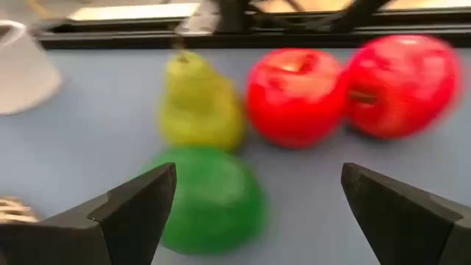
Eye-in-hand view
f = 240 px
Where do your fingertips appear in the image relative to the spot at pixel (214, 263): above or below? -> above
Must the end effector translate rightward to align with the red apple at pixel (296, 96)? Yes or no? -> yes
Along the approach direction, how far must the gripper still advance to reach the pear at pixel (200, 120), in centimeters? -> 7.0 cm
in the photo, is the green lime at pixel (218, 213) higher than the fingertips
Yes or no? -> no
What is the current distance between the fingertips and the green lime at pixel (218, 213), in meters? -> 0.036 m
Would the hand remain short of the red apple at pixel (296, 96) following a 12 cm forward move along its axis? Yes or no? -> no
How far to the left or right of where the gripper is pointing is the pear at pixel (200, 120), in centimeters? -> left 3.7 cm
